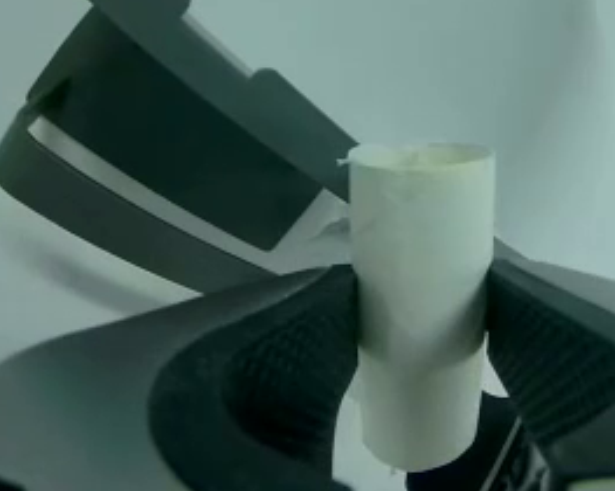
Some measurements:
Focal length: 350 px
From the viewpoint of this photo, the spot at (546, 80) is 258 millimetres away.
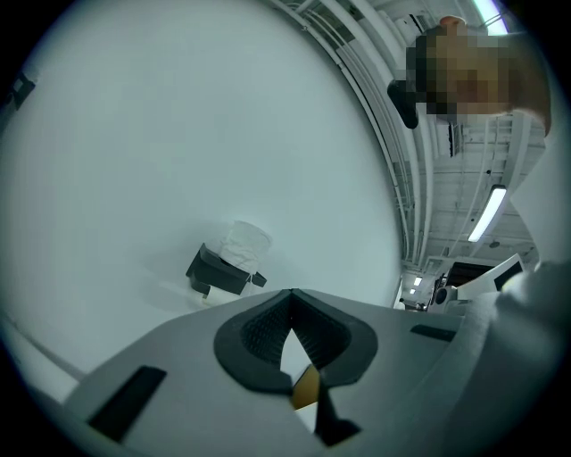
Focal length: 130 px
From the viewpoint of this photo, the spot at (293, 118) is 446 millimetres away.
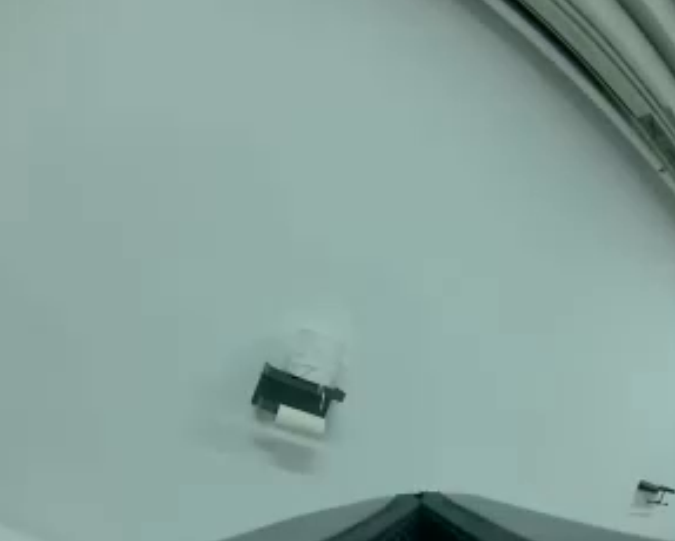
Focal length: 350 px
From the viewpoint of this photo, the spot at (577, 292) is 1088 millimetres away.
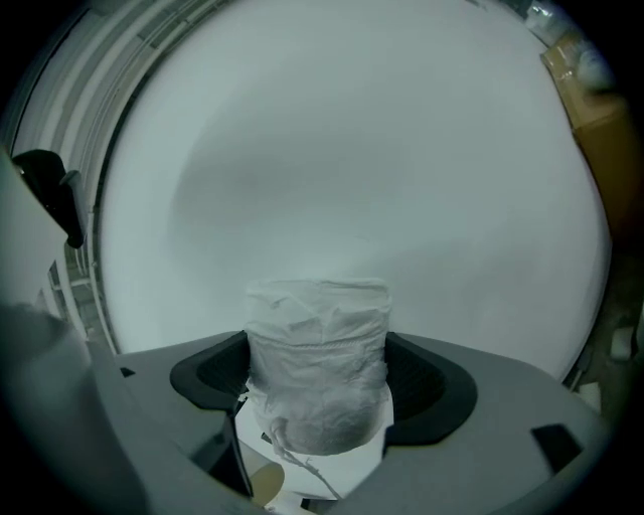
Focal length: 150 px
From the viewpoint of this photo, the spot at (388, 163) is 133 millimetres away.
